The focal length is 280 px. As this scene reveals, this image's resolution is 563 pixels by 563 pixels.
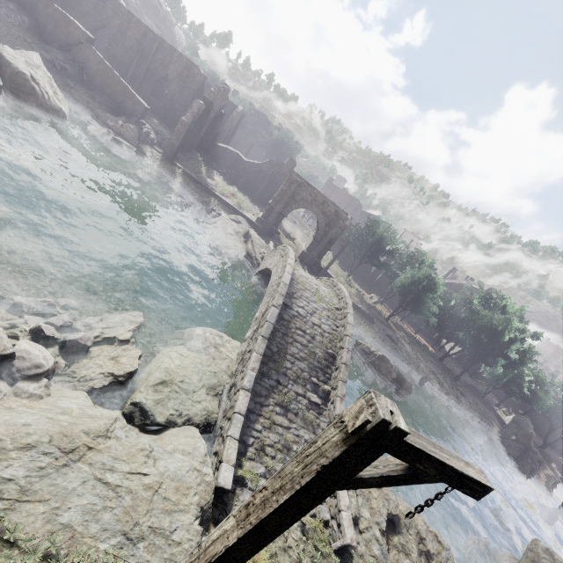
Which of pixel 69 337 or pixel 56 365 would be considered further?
pixel 69 337

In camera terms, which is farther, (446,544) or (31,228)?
(31,228)

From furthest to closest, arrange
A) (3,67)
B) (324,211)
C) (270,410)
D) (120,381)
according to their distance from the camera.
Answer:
1. (324,211)
2. (3,67)
3. (270,410)
4. (120,381)

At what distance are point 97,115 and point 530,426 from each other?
190ft

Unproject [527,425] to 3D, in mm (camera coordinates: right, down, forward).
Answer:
(31799, 18601, 36406)

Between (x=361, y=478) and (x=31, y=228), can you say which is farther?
(x=31, y=228)

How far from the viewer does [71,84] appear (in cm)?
2245

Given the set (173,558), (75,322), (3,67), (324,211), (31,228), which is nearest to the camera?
(173,558)

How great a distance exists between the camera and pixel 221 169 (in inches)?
1431

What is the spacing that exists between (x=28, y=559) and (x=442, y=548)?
11.8 m

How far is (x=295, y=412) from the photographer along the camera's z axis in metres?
9.87

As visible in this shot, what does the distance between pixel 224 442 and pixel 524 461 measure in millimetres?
47532

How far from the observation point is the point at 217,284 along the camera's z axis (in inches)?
711

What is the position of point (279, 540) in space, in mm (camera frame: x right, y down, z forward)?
(-51, 5975, 6492)

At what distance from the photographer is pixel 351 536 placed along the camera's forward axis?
7.20 meters

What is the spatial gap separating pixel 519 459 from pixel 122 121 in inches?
2281

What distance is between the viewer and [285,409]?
9703 millimetres

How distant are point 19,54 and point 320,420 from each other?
84.1ft

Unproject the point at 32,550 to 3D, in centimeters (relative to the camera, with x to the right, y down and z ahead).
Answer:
(-352, 381, 399)

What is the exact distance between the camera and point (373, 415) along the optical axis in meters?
2.04

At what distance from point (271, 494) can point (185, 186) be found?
25.9 metres

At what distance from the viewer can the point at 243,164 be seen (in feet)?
119

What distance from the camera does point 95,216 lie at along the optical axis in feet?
50.0
